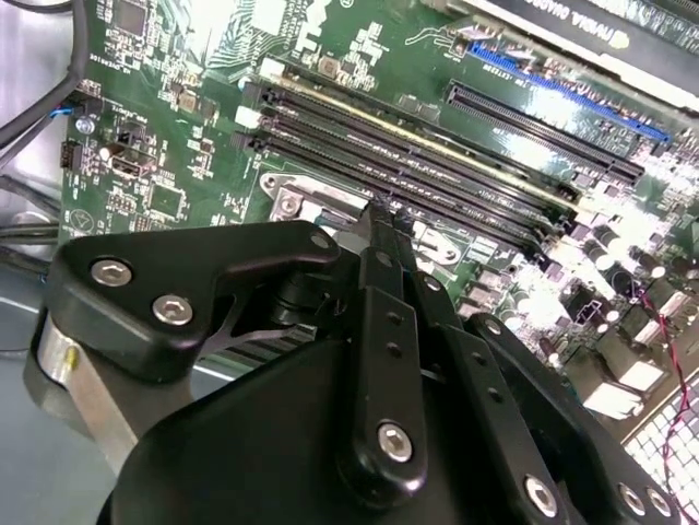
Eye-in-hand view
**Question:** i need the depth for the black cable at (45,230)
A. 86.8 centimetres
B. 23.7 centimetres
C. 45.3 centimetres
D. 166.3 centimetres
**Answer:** B. 23.7 centimetres

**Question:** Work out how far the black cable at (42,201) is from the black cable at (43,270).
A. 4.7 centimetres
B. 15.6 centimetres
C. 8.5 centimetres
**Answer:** A. 4.7 centimetres

